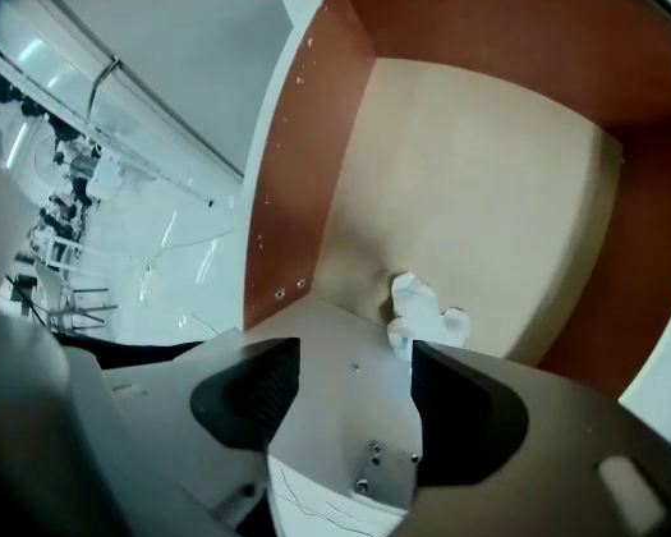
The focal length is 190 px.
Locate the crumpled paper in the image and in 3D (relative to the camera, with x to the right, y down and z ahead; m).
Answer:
(423,313), at (0.085, 0.046, 0.176)

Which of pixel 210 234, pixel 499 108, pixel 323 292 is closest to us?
pixel 499 108

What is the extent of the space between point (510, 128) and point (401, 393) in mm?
251

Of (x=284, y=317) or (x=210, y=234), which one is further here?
(x=210, y=234)

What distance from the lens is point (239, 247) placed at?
124 millimetres

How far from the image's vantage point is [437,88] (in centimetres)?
11.5

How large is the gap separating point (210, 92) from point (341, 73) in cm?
40.8

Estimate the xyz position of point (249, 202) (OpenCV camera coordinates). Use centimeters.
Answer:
(-5.3, -3.9, 11.0)

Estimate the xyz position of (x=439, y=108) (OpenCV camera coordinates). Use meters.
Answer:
(0.090, -0.142, 0.122)

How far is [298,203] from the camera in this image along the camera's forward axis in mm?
148

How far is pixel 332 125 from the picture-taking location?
0.133m

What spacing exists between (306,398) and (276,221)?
0.128 meters

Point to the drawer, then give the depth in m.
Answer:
(485,184), 0.130 m

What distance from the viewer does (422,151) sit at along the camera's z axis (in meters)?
0.142

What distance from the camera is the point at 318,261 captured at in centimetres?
22.3

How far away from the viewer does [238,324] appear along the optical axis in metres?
0.152

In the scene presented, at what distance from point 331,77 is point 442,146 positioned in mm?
109

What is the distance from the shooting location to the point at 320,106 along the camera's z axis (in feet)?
0.364

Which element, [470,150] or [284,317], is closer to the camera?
[470,150]
